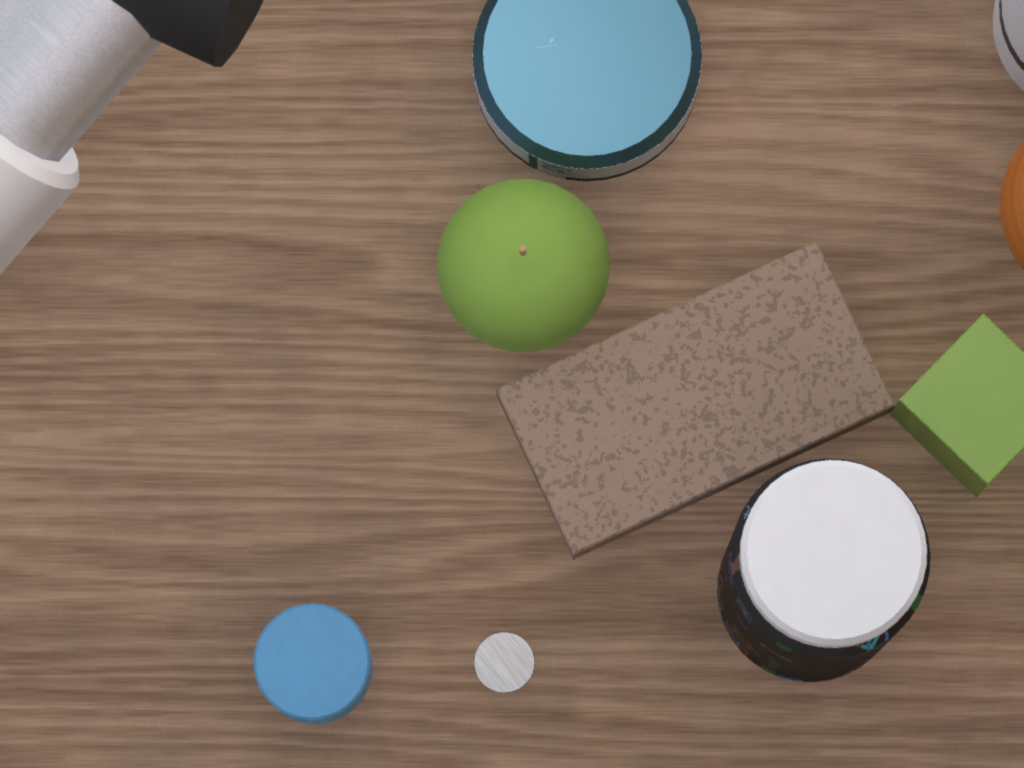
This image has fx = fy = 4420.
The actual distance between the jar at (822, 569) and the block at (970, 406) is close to 0.14 m.
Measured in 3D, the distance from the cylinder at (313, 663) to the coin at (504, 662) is 0.07 m.
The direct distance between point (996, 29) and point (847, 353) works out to 0.14 m.
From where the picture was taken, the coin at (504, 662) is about 1.64 m away.
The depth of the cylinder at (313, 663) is 1.61 m.
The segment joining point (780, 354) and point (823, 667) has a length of 0.14 m.
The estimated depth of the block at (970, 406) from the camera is 1.60 m.
